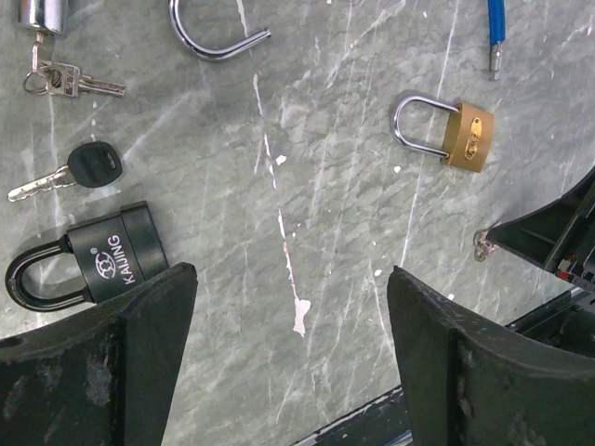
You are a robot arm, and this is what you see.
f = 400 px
> I need the thin key seen at <69, 83> at the brass padlock seen at <463, 153>. Do I move it left or right in the picture?
right
> To head to the thin key seen at <69, 83>, should the brass padlock seen at <463, 153> move down or up in the image?
up
> Would going 5 cm forward leave the gripper's fingertips short of the thin key seen at <69, 83>? Write 1 for yes and 0 for no.
1
> Can you tell whether the thin key seen at <69, 83> is farther from the camera or closer to it than the brass padlock seen at <463, 153>?
closer
